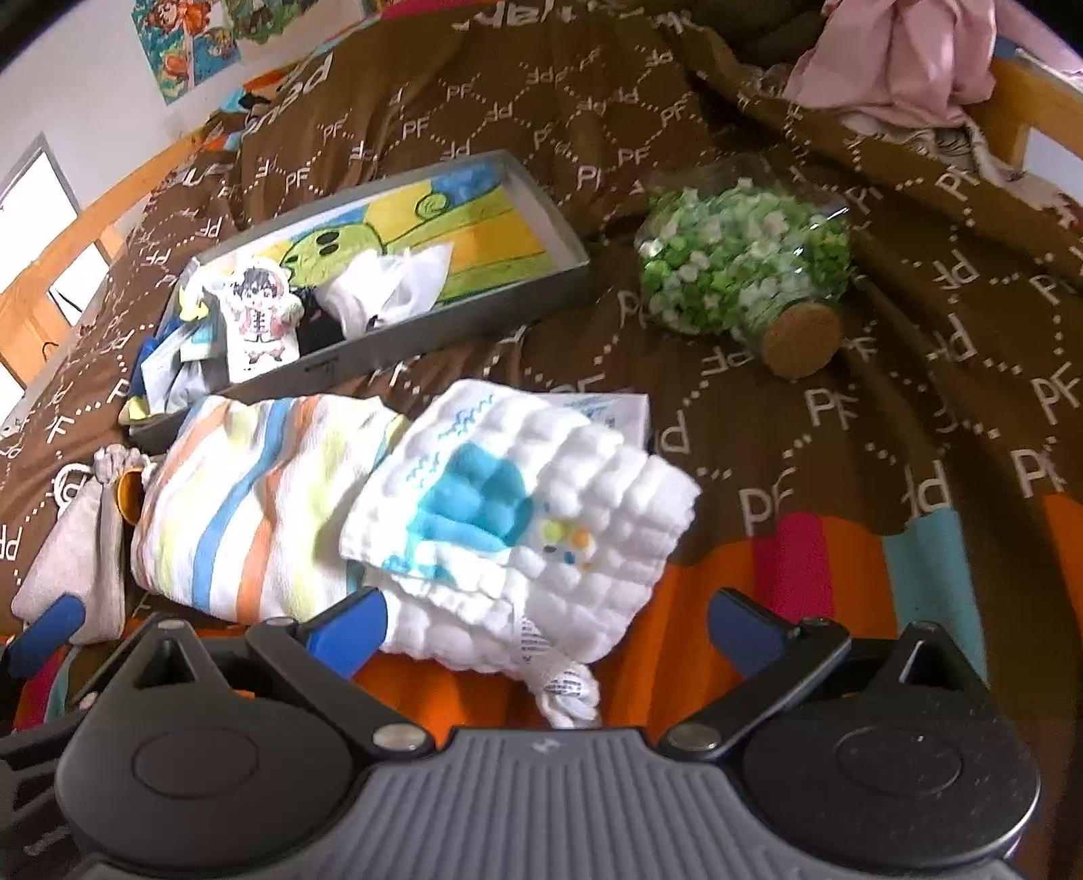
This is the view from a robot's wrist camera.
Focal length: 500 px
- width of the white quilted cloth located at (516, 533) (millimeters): 114
